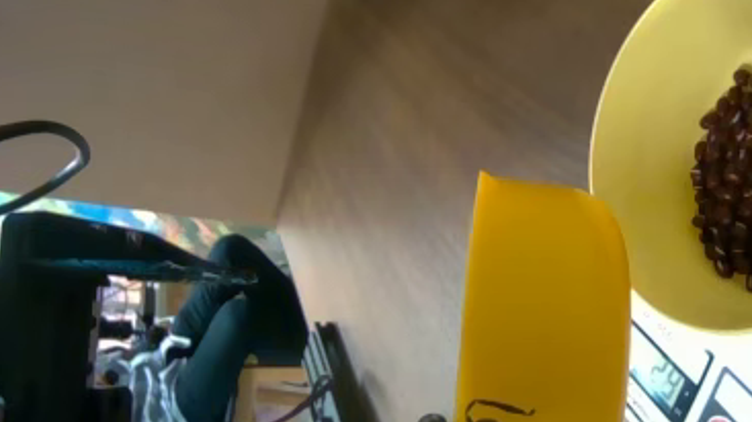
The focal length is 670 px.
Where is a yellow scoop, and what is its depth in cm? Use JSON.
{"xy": [544, 343], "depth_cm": 11.3}
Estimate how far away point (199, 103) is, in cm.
95.6
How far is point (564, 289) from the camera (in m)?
0.117
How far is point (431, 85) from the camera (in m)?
0.597
